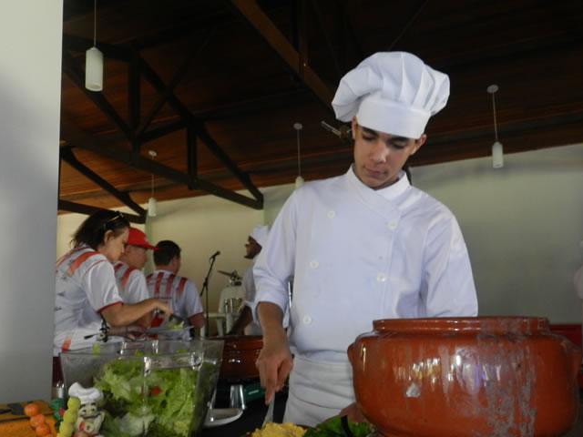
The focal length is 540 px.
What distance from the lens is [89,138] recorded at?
20.8ft

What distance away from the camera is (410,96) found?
4.21ft

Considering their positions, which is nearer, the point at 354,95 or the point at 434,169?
the point at 354,95

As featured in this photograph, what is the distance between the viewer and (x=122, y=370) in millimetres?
833

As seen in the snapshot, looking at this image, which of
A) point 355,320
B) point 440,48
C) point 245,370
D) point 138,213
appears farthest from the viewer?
point 138,213

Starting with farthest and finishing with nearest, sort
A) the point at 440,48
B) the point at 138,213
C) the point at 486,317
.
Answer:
the point at 138,213
the point at 440,48
the point at 486,317

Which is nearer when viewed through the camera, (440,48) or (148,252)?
(440,48)

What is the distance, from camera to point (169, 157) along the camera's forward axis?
8.78m

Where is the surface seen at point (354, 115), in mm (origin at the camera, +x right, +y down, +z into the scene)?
(171, -279, 1457)

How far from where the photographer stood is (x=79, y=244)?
294 cm

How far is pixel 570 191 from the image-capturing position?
7804 mm

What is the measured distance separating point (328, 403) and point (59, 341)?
1.88m

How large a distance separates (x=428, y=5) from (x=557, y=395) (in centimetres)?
589

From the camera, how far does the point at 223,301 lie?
7540 millimetres

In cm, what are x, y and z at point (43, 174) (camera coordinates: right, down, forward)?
(-64, -11, 138)

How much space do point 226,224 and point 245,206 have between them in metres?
0.56

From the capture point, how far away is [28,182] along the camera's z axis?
1.34 metres

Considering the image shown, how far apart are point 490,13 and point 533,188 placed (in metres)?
3.18

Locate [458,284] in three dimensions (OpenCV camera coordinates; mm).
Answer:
(377, 149, 1220)

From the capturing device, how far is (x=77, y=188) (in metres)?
10.1

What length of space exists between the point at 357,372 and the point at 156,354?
1.45 ft

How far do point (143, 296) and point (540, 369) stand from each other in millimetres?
3765

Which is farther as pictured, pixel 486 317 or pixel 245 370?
pixel 245 370
